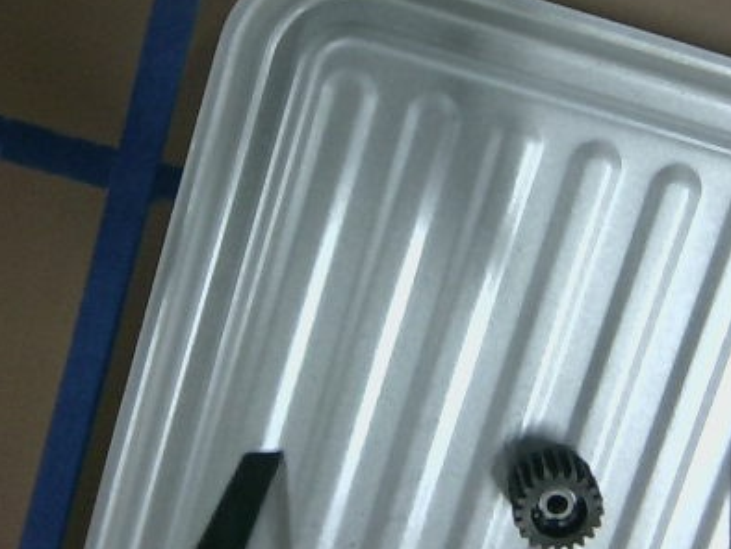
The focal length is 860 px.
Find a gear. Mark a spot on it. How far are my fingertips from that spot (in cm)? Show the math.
Where the fingertips would meet: pixel (505, 479), depth ≈ 16.0 cm
Gear: pixel (555, 494), depth ≈ 20.7 cm
Forward = object depth − fingertip depth = 20.7 − 16.0 = 4.7 cm
Right of the fingertips ≈ 1.6 cm
Down from the fingertips ≈ 2.0 cm
Total distance = √(forward² + right² + down²) = √(4.7² + 1.6² + 2.0²) = 5.4 cm
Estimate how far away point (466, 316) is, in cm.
20.7
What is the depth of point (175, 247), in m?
0.199
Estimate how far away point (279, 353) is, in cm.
20.7
